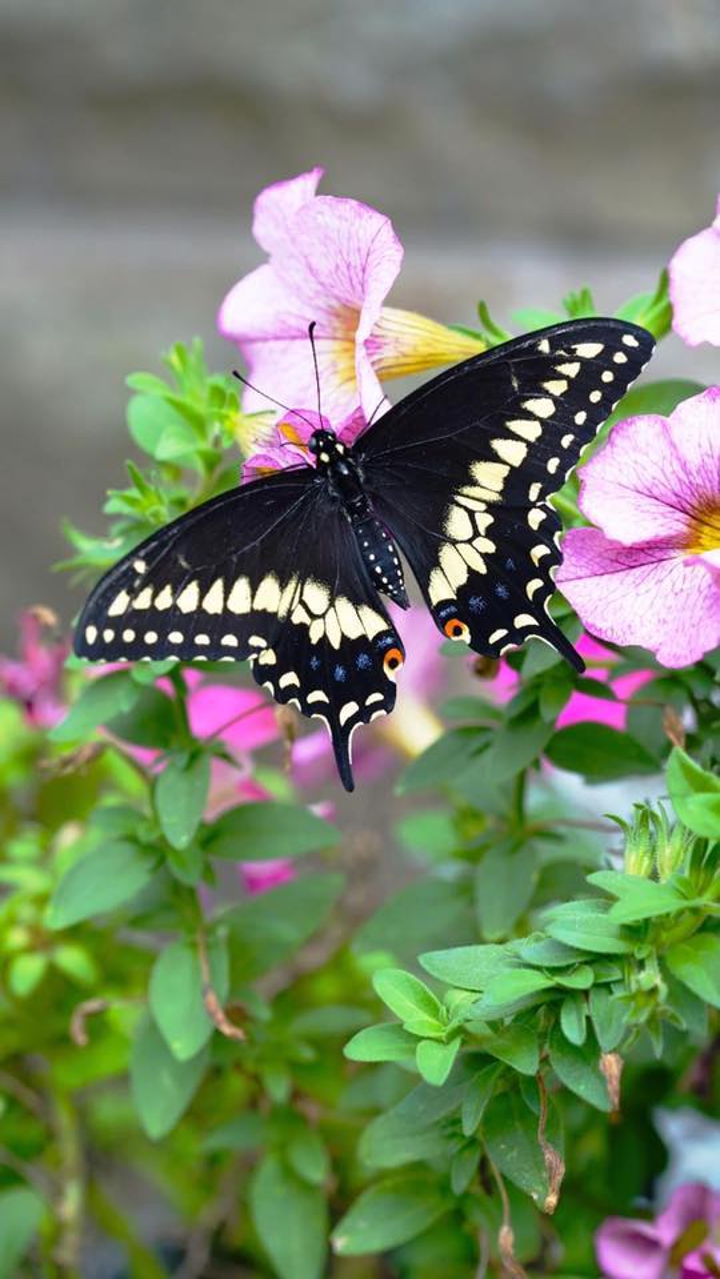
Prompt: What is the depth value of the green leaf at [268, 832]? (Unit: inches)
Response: It's roughly 12.9 in from the lens.

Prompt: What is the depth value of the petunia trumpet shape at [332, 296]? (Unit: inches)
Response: It's roughly 12.1 in from the lens.

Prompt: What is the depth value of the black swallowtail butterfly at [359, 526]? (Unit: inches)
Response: It's roughly 12.4 in from the lens.

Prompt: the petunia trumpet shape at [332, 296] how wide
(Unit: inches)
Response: 1.3 in or so.

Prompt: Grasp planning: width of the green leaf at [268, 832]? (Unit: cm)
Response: Somewhere near 0.8 cm.

